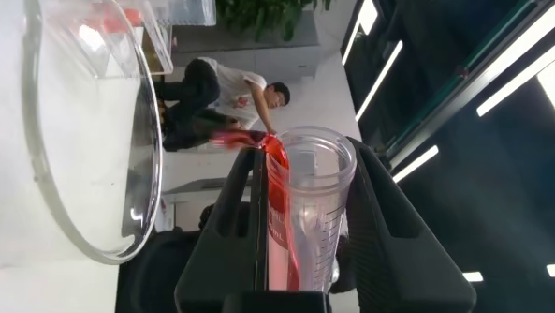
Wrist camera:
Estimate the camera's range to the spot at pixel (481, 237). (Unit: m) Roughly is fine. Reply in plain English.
I'd estimate 3.9 m.
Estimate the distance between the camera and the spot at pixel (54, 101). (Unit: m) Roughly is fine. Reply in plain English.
I'd estimate 0.2 m.
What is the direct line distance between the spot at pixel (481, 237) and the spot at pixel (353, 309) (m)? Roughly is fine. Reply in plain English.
2.4 m or so.
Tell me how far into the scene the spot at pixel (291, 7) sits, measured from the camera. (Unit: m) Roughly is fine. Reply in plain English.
That's 2.8 m.
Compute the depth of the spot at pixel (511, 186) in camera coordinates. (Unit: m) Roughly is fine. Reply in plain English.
About 3.4 m.
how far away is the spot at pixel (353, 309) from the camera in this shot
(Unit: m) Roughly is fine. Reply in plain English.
It's roughly 2.7 m from the lens.
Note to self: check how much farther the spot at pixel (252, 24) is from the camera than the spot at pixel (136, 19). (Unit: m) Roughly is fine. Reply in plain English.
Estimated 2.7 m.
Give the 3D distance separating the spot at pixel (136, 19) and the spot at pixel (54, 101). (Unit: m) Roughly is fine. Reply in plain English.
I'd say 0.1 m.
